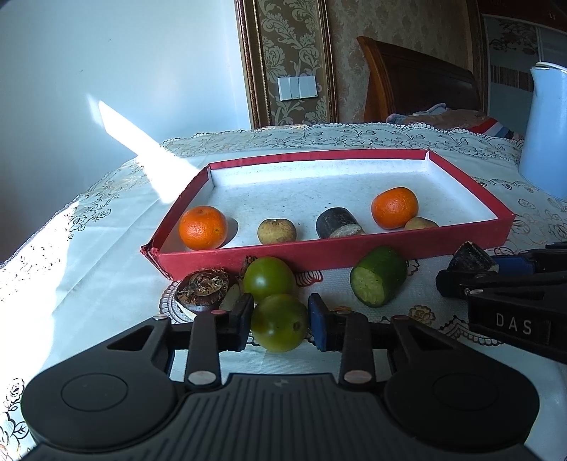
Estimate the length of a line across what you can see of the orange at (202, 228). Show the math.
Physical size ≈ 4.4 cm
Edge pixels: (177, 228), (227, 228)
Size in pixels = 227 − 177 = 50 px
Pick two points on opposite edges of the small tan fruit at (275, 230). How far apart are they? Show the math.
Physical size ≈ 3.1 cm
Edge pixels: (257, 232), (296, 229)
Size in pixels = √((296 − 257)² + (232 − 229)²) = 39 px
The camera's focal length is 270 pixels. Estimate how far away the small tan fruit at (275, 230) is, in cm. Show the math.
Depth = focal length × physical size / size in pixels = 270 × 3.1 / 39 = 21.5 cm
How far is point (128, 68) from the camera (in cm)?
61.6
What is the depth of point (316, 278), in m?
0.193
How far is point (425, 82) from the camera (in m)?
1.227
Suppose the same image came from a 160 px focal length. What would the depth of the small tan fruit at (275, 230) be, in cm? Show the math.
Depth = focal length × physical size / size in pixels = 160 × 3.1 / 39 = 12.7 cm
